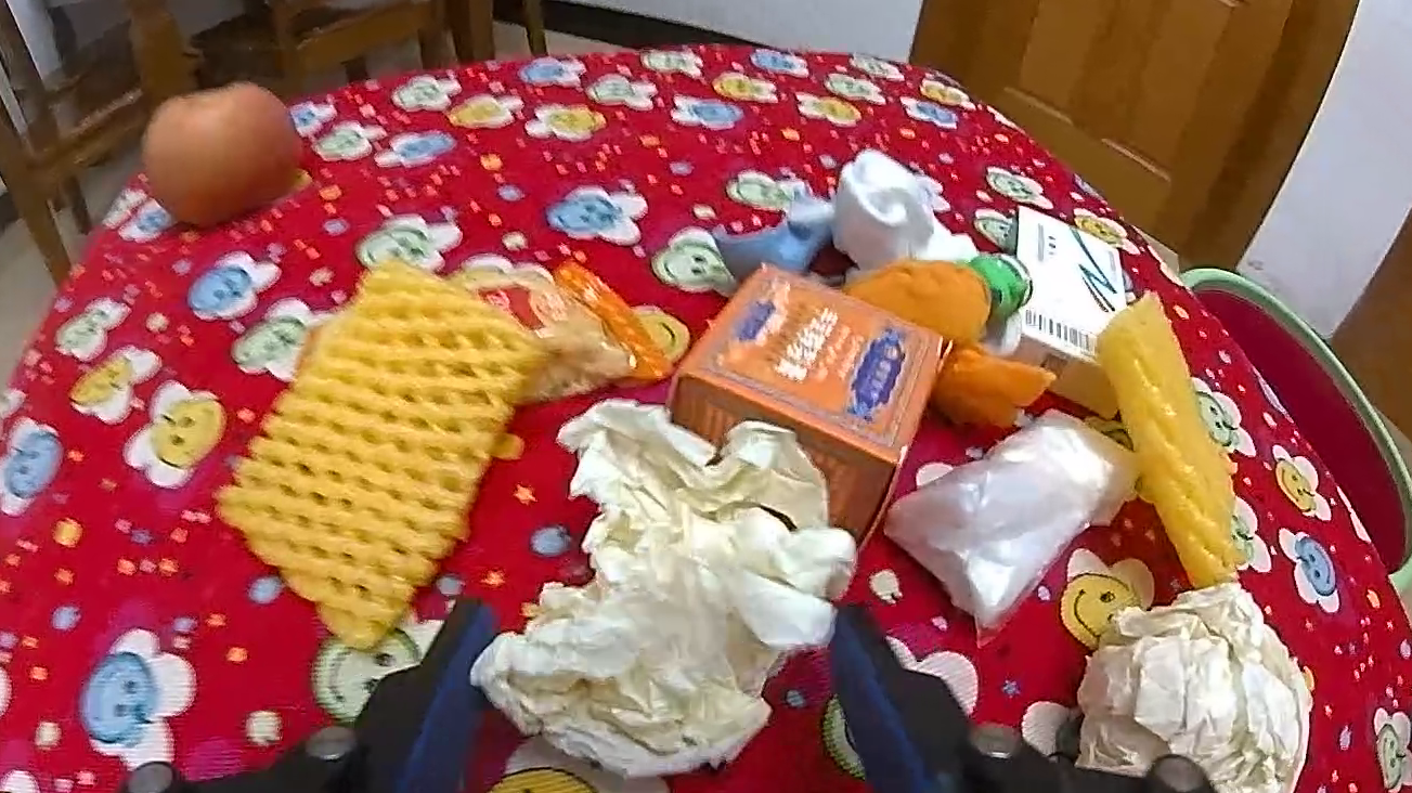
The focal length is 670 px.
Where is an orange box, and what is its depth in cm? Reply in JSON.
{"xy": [803, 355], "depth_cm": 13.4}
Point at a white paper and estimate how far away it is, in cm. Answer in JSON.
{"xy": [640, 668], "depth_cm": 10.7}
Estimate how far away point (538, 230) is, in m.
0.236
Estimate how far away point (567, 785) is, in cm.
12.0
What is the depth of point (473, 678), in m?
0.102
